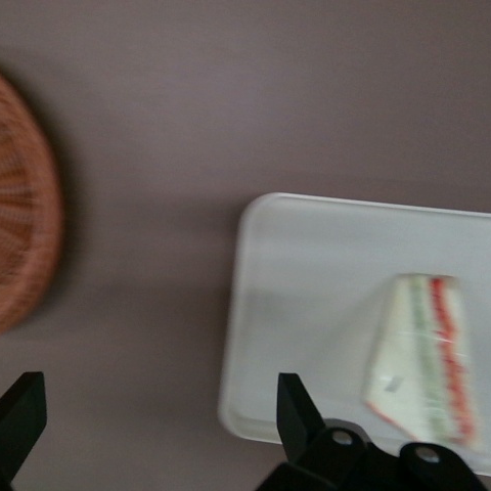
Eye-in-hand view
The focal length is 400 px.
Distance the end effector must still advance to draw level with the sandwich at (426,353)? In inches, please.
The sandwich at (426,353) is 6.5 in ahead.
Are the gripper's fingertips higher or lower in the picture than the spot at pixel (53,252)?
In the picture, the gripper's fingertips appear lower than the spot at pixel (53,252).
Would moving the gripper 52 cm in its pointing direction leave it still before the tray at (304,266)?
No.
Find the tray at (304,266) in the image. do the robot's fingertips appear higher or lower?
In the image, the robot's fingertips appear lower than the tray at (304,266).
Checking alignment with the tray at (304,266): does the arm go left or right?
Looks like right.
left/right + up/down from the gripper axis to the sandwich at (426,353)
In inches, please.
The gripper should go 8.4 in right and 2.5 in down.
